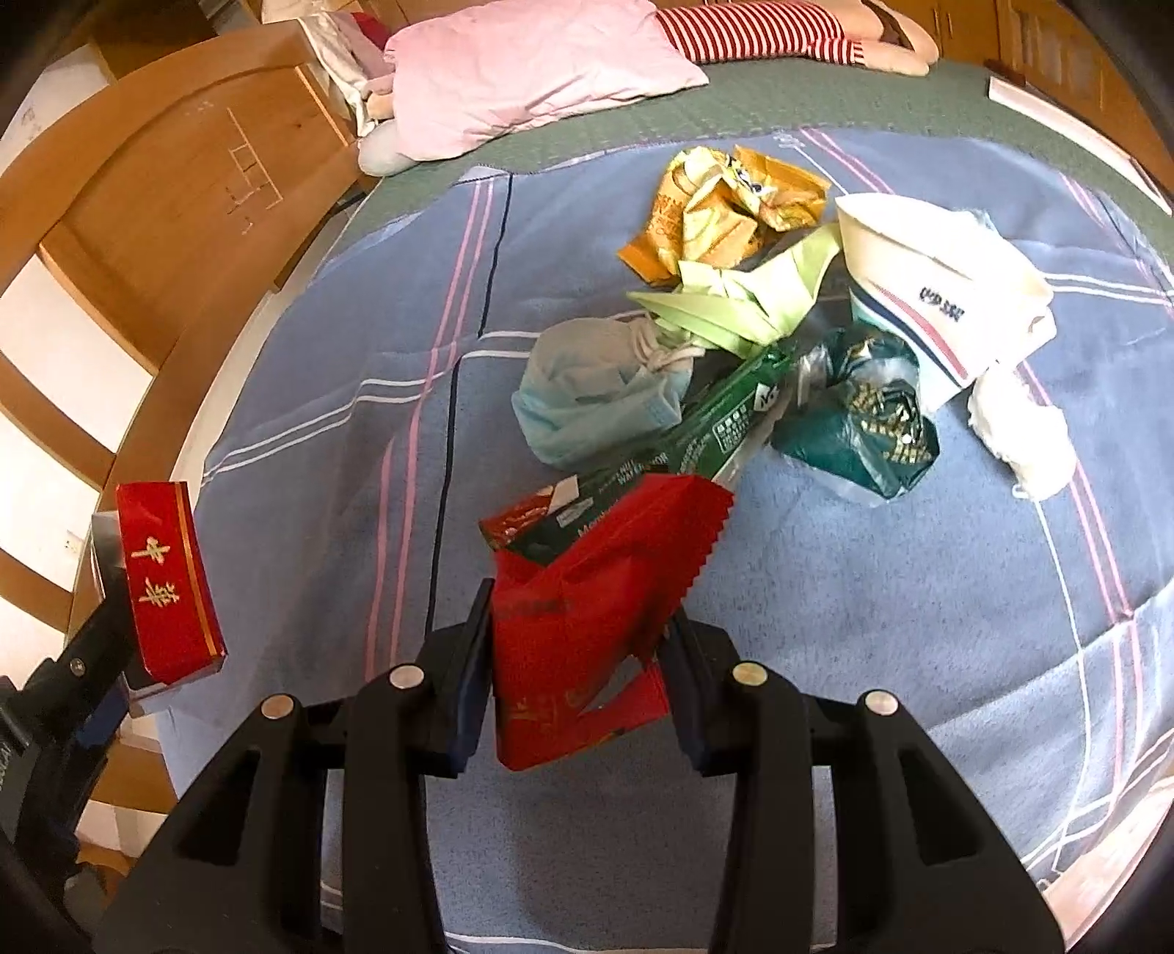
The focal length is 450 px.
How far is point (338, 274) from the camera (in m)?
0.421
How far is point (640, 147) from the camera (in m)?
0.371
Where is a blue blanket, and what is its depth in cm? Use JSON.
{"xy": [328, 581], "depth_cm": 21.4}
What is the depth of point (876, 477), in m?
0.118
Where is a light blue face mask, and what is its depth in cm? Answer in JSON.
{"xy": [588, 395], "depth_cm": 17.7}
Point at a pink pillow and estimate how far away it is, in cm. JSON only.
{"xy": [467, 97], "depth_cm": 47.8}
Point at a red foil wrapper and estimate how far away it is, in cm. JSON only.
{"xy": [569, 621], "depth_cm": 9.0}
